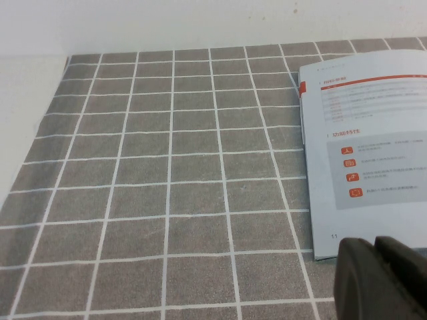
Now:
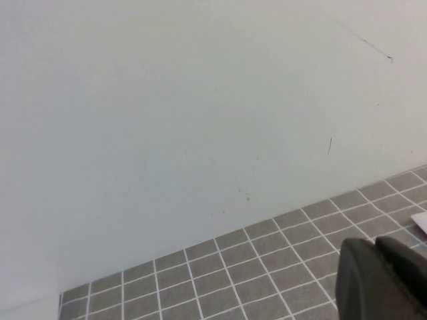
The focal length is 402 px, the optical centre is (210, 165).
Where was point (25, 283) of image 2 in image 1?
[33, 31]
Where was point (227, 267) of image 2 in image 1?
[252, 74]
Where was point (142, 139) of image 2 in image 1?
out of view
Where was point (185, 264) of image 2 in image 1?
[207, 61]
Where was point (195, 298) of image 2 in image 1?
[212, 91]
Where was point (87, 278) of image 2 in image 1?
[98, 48]
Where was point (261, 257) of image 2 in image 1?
[292, 73]
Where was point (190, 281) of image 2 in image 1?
[209, 76]
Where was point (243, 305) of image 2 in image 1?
[261, 107]
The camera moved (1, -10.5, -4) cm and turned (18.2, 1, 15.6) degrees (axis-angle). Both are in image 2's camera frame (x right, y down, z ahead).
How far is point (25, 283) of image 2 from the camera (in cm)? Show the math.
Same point in image 1: (33, 31)
Lens distortion: small
Corrected for the turn = (33, 31) rotated by (-18.2, -1, -15.6) degrees = (19, 213)
Shift in y = 213 - 283 = -70 px
Pixels from centre = 213 - 165 = 48 px
Depth = (focal length * move down - pixels from centre * move ahead) / shift = (402 * (-10.5) - 48 * (-4)) / (-70) = (-4221 - (-192)) / (-70) = -4029 / (-70) = 57.6 cm
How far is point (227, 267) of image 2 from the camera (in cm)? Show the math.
Same point in image 1: (252, 74)
Lens distortion: small
Corrected for the turn = (252, 74) rotated by (-18.2, -1, -15.6) degrees = (236, 195)
Shift in y = 195 - 267 = -72 px
Pixels from centre = 195 - 165 = 30 px
Depth = (focal length * move down - pixels from centre * move ahead) / shift = (402 * (-10.5) - 30 * (-4)) / (-72) = (-4221 - (-120)) / (-72) = -4101 / (-72) = 57.0 cm
